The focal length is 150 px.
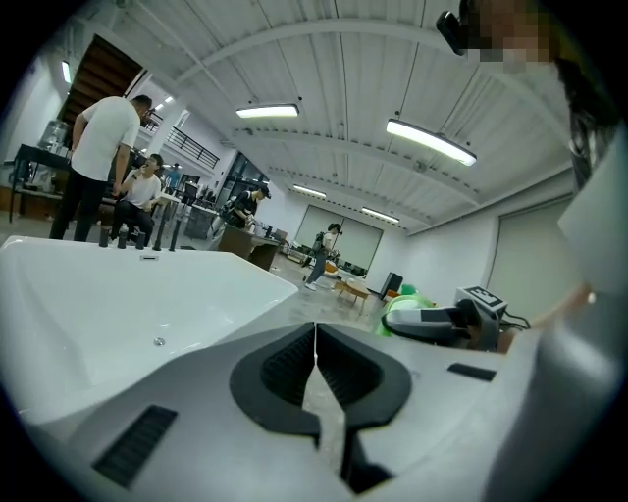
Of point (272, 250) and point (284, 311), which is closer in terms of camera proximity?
point (284, 311)

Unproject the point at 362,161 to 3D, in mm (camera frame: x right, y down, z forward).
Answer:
(1071, -1893, 2787)

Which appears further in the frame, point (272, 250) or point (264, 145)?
point (264, 145)

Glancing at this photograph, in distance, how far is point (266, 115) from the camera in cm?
186.5

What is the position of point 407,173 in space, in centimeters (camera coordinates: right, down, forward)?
(190.3, -154.0, 246.0)

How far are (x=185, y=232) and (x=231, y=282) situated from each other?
11.609ft

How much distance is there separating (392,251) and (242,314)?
5.341 m

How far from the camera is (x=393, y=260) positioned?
4.846 metres

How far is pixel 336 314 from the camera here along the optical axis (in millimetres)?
2361

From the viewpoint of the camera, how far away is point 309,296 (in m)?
2.723

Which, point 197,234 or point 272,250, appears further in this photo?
point 197,234

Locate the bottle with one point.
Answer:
[404, 299]

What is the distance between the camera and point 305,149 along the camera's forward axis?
10.202 ft

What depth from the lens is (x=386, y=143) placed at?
2.015m

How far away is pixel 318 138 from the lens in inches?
97.65

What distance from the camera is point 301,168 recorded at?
412.0cm

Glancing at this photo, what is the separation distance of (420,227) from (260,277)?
5.176 m

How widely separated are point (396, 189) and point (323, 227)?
264.8 cm
